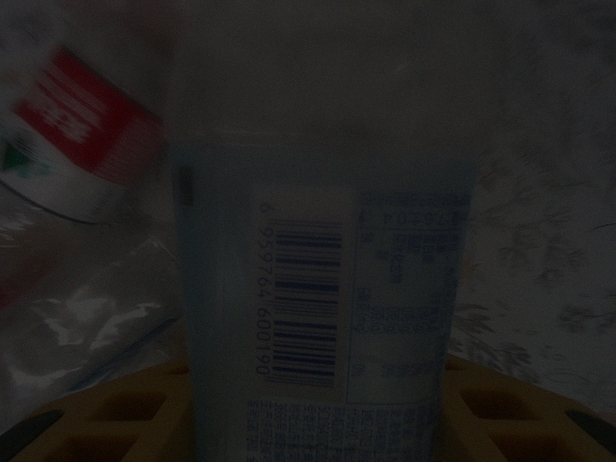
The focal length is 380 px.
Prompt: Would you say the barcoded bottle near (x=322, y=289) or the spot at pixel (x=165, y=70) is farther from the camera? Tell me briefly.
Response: I'd go with the spot at pixel (x=165, y=70).

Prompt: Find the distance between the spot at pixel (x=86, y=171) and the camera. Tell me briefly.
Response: Estimated at 175 mm.

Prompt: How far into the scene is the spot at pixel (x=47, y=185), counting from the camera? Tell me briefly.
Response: 170 mm.

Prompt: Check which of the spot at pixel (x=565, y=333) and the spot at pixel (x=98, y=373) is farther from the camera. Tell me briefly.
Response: It's the spot at pixel (x=565, y=333).

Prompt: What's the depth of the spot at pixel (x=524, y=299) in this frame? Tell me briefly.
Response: Close to 226 mm.

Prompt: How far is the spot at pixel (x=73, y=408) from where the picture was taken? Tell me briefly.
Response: Somewhere near 65 mm.

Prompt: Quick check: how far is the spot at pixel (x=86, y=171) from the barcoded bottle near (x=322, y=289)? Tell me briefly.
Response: 163 mm or so.

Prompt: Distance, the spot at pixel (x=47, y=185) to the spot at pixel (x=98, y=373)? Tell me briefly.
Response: Looks like 95 mm.

